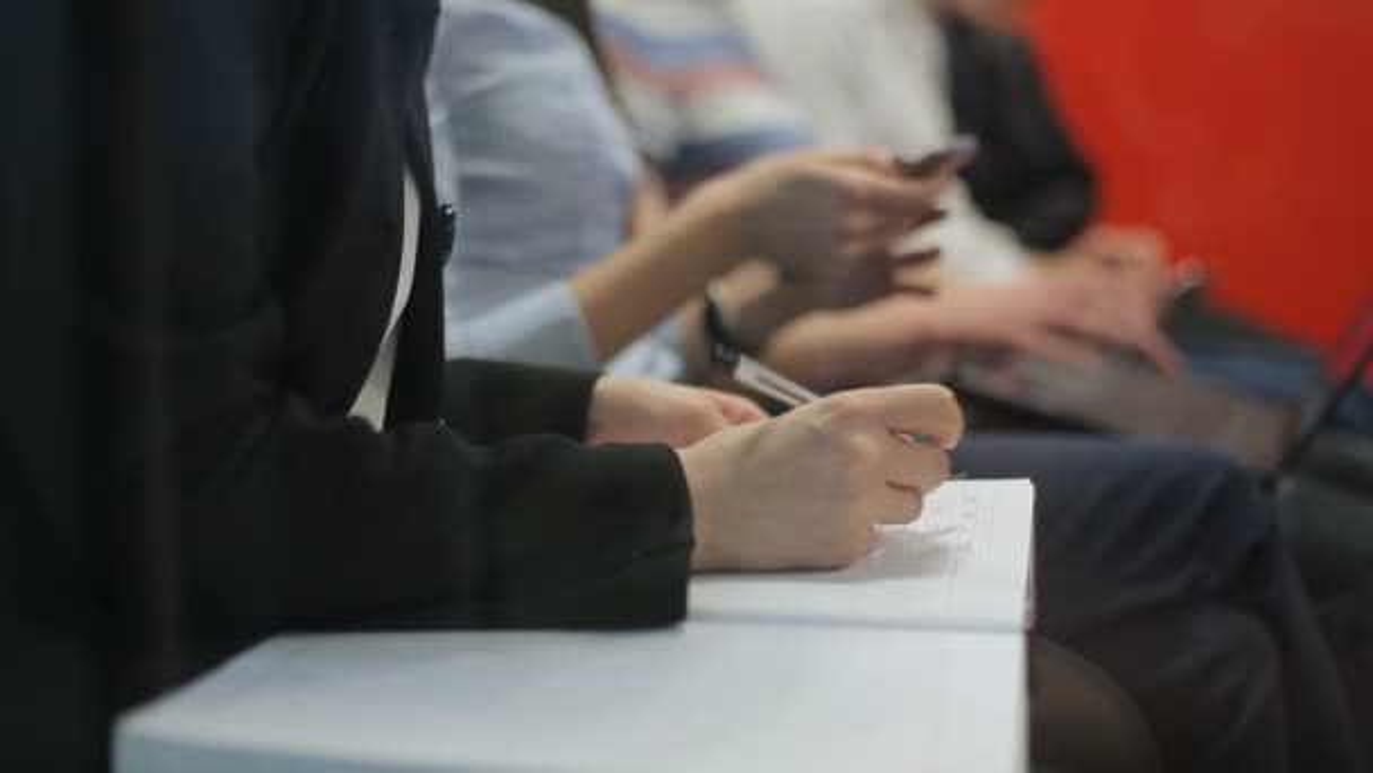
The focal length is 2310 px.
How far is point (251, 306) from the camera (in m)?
0.780
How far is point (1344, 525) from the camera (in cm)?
115.2
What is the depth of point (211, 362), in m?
0.762
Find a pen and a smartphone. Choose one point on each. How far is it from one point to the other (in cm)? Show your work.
Pen: pixel (773, 383), depth ≈ 93.6 cm
Smartphone: pixel (940, 157), depth ≈ 113.5 cm
Difference in the image plane ≈ 14.3 cm
Depth difference = 113.5 − 93.6 = 19.9 cm
Distance = √(difference in the image plane² + depth difference²) = √(14.3² + 19.9²) = 24.5 cm
